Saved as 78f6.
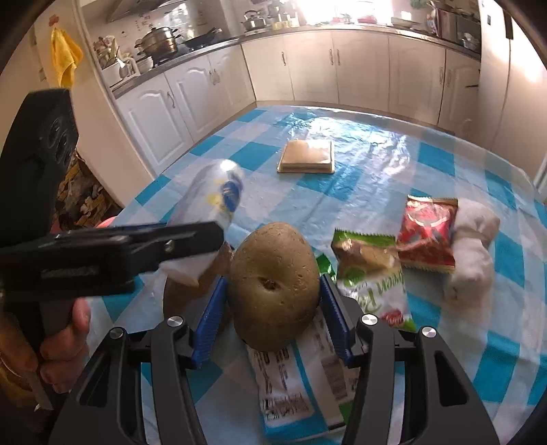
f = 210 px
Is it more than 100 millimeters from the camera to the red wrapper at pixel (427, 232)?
yes
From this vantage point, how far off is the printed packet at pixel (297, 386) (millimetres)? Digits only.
90
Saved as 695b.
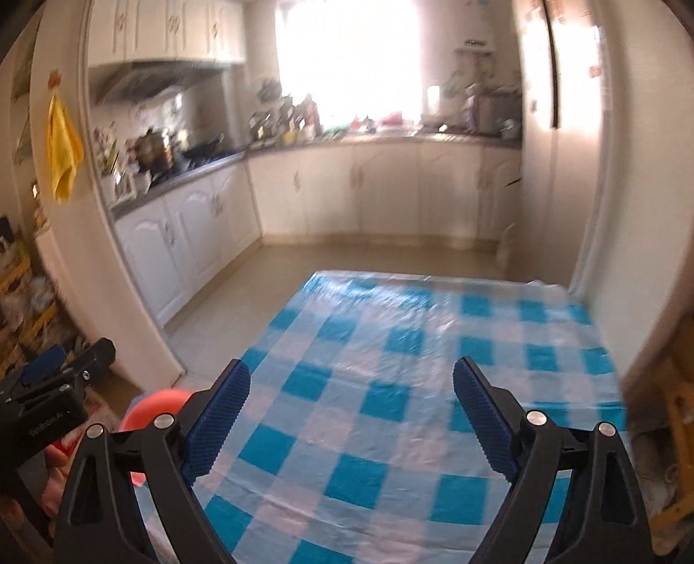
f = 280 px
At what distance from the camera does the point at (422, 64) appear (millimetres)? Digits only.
1558
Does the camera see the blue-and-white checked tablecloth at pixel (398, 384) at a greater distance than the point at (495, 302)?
no
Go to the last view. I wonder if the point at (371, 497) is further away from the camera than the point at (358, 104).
no
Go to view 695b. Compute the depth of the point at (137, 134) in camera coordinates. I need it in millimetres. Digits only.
1333
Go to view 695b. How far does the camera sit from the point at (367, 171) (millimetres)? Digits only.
1691
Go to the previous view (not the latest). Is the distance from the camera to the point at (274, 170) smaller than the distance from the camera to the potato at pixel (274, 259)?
no
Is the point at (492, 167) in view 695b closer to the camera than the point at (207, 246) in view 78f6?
no
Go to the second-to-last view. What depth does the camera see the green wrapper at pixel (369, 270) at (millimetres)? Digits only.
114
